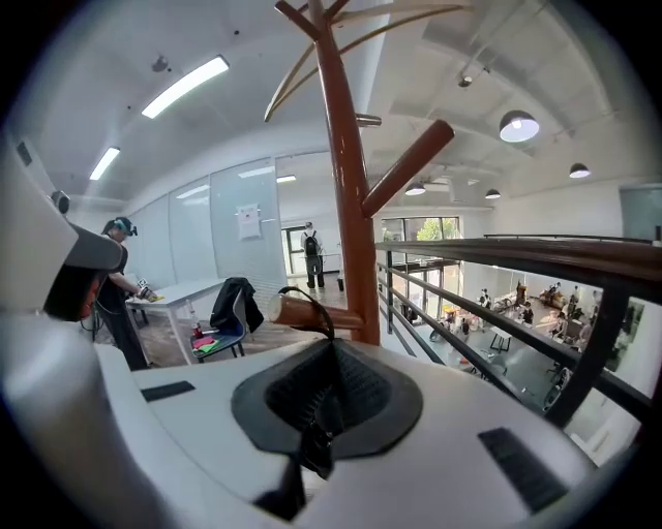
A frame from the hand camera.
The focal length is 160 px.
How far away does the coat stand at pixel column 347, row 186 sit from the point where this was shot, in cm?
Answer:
approx. 13.5cm
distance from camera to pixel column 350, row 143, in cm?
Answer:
approx. 12.8cm
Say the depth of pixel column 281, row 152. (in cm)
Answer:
approx. 186.1cm
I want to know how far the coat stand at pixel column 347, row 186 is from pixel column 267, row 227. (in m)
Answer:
approx. 2.139m
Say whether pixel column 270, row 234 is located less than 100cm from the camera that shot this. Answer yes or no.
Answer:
no
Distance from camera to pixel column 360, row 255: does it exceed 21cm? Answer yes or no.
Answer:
no
